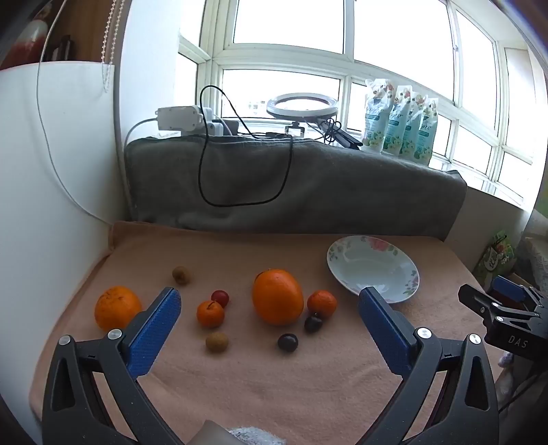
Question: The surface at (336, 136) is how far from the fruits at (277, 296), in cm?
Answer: I get 37.0 cm.

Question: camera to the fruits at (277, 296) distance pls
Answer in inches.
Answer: 9.6 in from the camera.

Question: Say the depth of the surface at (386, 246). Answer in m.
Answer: Maybe 0.386 m.

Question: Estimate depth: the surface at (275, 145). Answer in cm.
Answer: It's roughly 35.4 cm from the lens.

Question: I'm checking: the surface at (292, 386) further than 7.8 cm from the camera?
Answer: Yes

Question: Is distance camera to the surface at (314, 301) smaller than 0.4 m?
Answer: Yes

